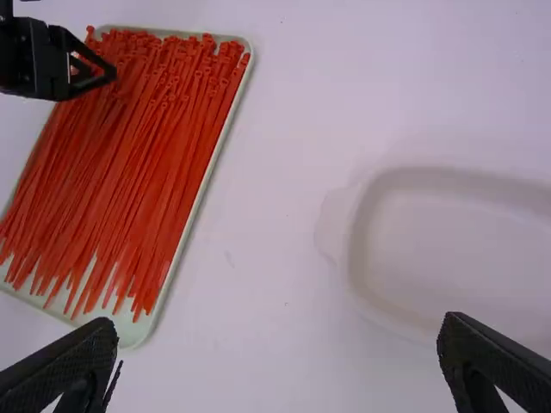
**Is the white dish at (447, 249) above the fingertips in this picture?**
yes

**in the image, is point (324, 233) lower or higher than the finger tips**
higher

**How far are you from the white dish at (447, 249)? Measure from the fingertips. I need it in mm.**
~248 mm

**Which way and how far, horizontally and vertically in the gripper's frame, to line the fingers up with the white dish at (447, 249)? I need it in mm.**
148 mm to the right / 87 mm down

